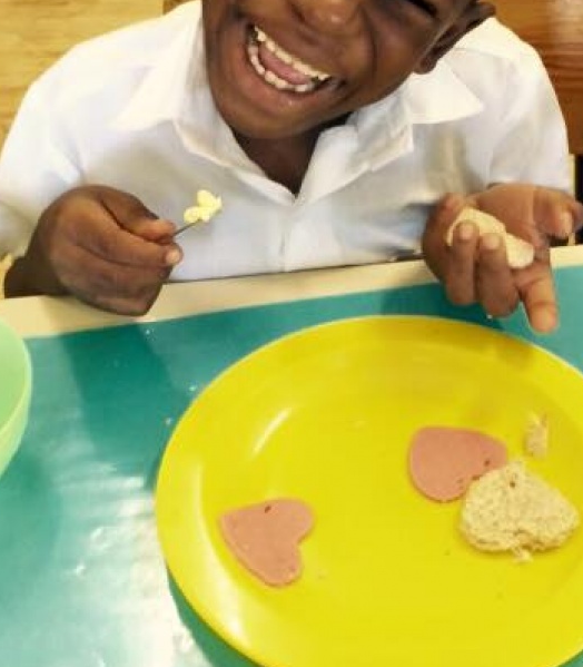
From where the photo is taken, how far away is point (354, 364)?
0.86 m

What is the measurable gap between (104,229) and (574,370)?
367 millimetres

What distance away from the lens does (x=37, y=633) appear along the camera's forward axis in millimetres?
703

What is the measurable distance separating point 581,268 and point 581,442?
20 centimetres

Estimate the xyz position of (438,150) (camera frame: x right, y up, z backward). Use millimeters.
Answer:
(146, 181, -1088)

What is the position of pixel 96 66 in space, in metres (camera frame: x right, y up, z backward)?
(-0.18, 0.25, -1.02)

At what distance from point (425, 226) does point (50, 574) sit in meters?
0.50

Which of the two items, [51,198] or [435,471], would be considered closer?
[435,471]

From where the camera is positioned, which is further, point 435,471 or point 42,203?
point 42,203

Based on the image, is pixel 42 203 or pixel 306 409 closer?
pixel 306 409

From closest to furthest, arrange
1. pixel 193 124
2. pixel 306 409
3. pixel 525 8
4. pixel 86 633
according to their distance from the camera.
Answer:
pixel 86 633 → pixel 306 409 → pixel 193 124 → pixel 525 8

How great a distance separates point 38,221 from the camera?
1.00 metres

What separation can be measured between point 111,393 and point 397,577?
263 mm

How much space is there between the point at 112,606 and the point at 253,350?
24 centimetres

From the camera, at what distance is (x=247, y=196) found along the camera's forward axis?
41.4 inches

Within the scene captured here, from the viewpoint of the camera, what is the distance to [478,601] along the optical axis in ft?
2.34

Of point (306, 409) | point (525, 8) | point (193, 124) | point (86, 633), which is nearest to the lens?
point (86, 633)

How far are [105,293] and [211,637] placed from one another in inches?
11.5

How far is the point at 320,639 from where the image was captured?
68cm

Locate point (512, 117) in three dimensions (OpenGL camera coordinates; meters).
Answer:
(0.22, 0.21, -1.08)

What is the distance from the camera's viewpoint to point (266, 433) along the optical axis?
2.68ft

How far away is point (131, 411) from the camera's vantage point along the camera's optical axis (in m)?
0.84

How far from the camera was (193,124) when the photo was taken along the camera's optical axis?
0.99 meters
